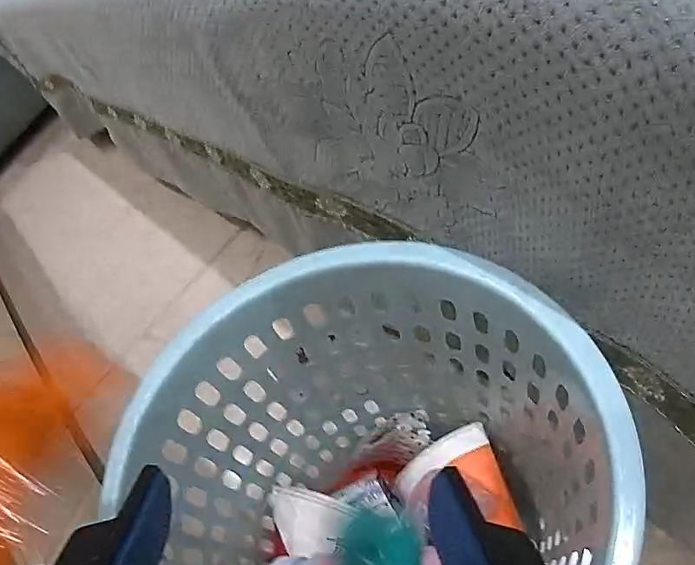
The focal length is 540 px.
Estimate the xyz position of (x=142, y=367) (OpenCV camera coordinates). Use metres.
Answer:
(-0.263, 0.106, 0.646)

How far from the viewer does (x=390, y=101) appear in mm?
236

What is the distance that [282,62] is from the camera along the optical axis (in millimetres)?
266

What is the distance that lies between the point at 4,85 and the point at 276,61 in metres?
1.15

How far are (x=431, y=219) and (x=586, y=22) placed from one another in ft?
0.56

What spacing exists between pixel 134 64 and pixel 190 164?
167 mm

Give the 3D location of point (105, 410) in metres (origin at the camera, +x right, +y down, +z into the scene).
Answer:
(-0.314, 0.162, 0.630)

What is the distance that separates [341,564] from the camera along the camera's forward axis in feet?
0.96

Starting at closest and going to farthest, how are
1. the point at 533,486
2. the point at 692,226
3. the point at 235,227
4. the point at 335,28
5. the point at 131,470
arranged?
the point at 692,226 < the point at 335,28 < the point at 131,470 < the point at 533,486 < the point at 235,227

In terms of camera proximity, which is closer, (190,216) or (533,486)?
(533,486)

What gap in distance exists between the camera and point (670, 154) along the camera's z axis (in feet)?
0.47

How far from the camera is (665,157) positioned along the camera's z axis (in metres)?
0.14

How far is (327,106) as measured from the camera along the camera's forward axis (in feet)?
0.91

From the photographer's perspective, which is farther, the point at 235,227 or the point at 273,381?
the point at 235,227

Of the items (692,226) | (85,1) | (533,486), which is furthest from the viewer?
(85,1)

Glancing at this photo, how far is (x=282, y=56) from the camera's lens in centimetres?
26.2

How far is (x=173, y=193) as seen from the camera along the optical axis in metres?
0.81

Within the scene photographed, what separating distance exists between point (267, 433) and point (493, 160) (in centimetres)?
23.5

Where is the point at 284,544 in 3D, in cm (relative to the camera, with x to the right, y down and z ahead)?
(-4.4, 18.8, 35.2)

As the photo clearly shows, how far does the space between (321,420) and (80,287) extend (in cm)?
57.6

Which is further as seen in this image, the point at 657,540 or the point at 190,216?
the point at 190,216

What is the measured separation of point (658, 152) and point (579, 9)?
0.05m

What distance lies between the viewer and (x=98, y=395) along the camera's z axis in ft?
2.12
